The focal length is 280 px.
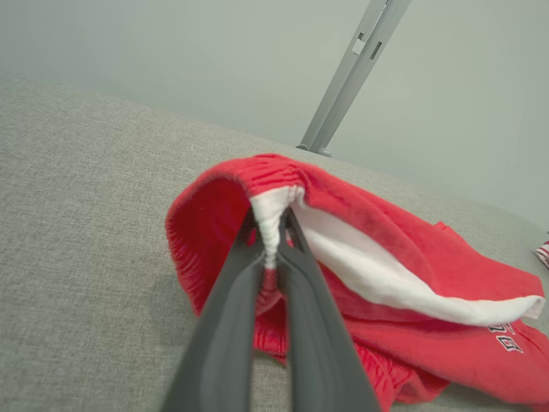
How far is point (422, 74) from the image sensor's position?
61.3cm

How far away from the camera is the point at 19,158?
17.6cm

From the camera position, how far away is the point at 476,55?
1.957 ft

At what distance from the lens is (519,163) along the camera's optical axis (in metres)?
0.808

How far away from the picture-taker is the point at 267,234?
82 millimetres

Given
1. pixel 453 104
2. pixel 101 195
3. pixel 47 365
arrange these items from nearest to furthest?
pixel 47 365
pixel 101 195
pixel 453 104

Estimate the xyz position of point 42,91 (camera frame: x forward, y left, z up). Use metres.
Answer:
(0.246, 0.224, 0.110)

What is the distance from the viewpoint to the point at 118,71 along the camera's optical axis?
0.526 meters

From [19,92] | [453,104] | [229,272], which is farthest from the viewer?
[453,104]

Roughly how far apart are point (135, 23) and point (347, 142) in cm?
52.5

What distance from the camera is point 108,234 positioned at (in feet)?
0.530

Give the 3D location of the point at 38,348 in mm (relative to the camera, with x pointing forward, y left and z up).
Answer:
(112, 101, -61)

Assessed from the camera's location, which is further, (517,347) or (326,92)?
(326,92)

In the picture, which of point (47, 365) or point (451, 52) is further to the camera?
point (451, 52)

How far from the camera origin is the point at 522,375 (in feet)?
0.583

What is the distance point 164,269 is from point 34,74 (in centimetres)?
61.5

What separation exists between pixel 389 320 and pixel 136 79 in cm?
60.9

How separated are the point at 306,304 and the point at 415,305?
92 mm

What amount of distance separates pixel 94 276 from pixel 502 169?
101.9 centimetres

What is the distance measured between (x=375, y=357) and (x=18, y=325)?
165mm

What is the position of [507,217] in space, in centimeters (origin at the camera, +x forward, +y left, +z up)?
(49.1, -40.1, -2.0)

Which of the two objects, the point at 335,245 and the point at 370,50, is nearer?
the point at 335,245

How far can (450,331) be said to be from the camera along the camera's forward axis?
16.8 centimetres
